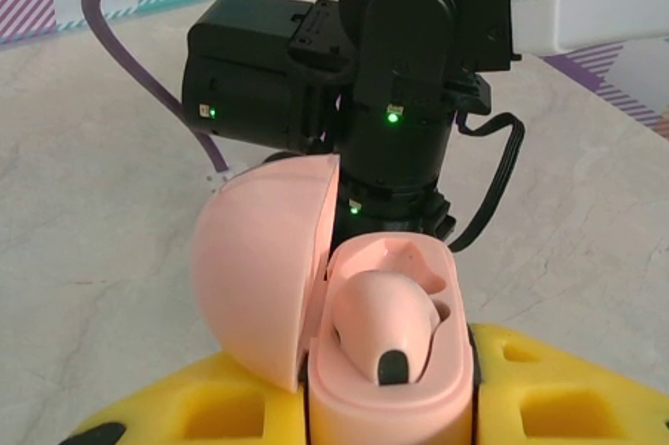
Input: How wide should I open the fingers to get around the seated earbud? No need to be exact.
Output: roughly 12 mm
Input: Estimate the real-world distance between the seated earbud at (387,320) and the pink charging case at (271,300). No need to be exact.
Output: About 13 mm, straight-line.
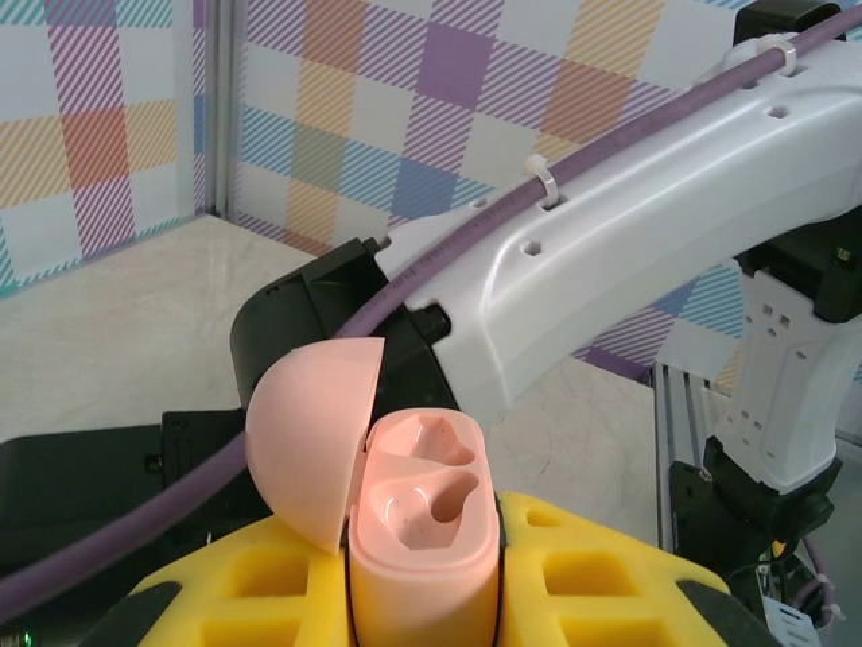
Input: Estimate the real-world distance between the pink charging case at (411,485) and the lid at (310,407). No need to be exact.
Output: About 19 mm, straight-line.
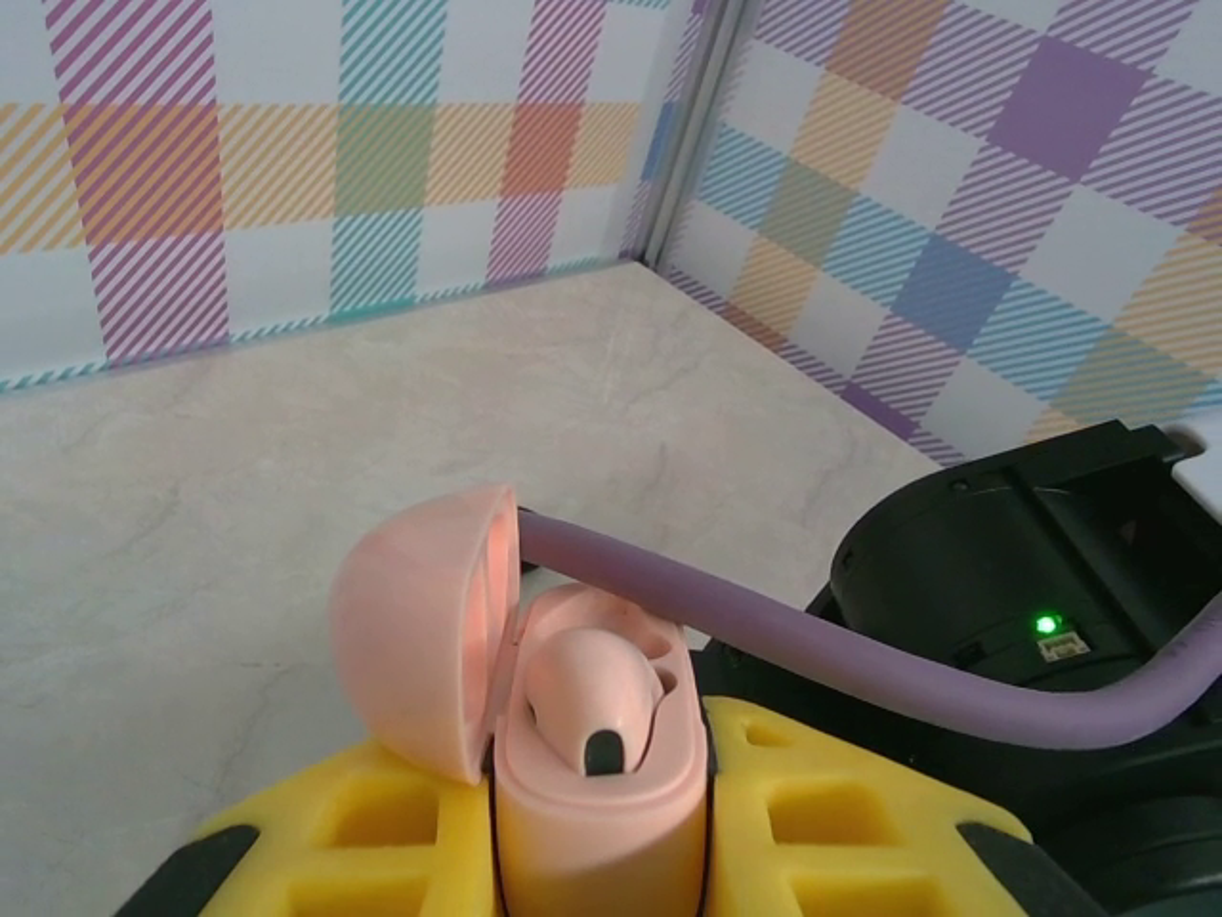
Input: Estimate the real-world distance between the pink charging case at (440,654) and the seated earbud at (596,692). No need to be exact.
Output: About 14 mm, straight-line.
